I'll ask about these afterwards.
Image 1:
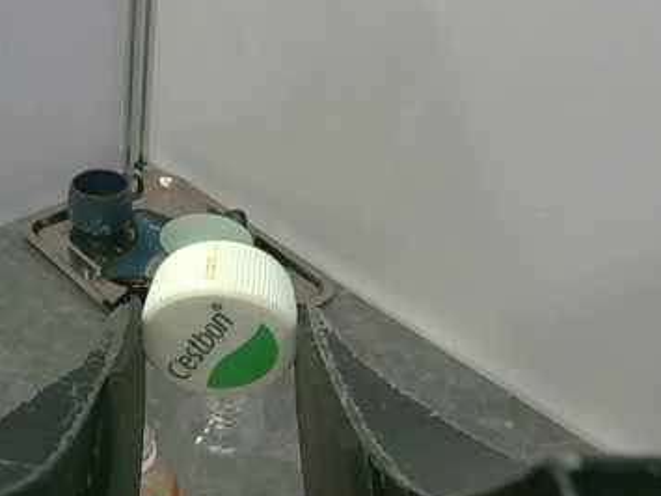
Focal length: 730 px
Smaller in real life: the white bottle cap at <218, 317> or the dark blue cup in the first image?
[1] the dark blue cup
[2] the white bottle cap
2
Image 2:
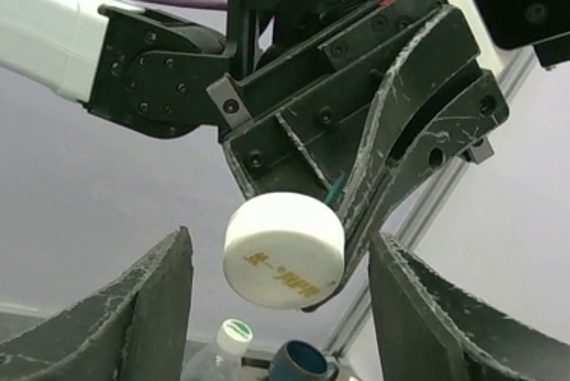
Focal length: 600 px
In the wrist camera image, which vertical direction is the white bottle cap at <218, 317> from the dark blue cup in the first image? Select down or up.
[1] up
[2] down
2
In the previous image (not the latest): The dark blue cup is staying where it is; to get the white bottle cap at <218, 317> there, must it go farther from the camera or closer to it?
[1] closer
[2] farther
2
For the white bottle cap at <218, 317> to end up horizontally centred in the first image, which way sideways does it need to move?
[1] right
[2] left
1
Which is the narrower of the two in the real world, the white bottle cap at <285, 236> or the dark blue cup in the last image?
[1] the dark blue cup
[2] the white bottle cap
2
